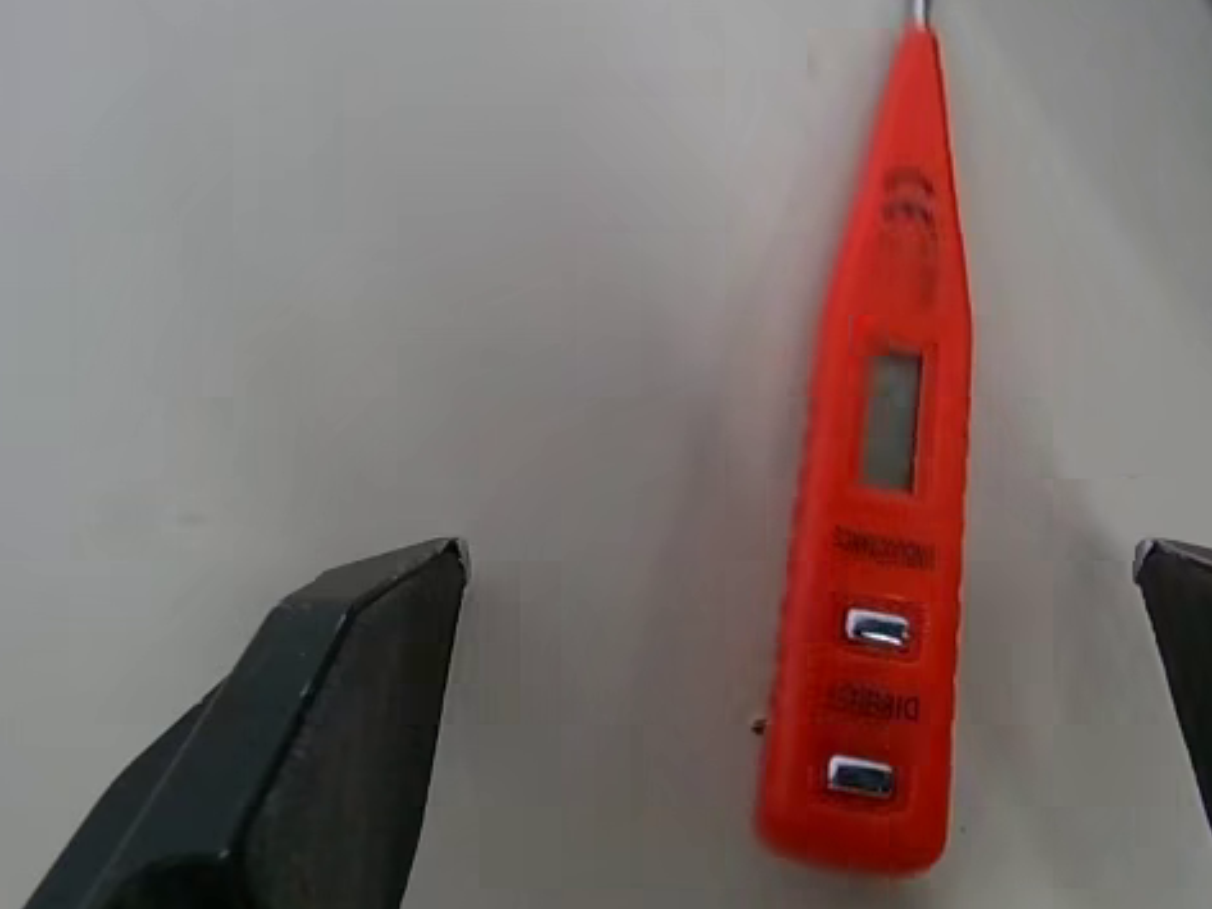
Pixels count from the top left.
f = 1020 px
Query: Not the length, the width: how wide is the orange tester screwdriver seen at (892,454)? Report lengths in millimeters. Tell me briefly.
Result: The orange tester screwdriver seen at (892,454) measures 16 millimetres across.
Query: please estimate depth for the orange tester screwdriver seen at (892,454)
Report lengths in millimeters. Use a full sentence.
Result: Seen from the camera, the orange tester screwdriver seen at (892,454) lies at a depth of 102 millimetres.
